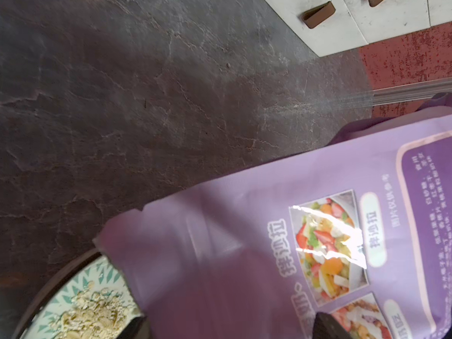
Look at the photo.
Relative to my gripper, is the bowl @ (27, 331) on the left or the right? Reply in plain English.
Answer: The side of the gripper that the bowl @ (27, 331) is on is the left.
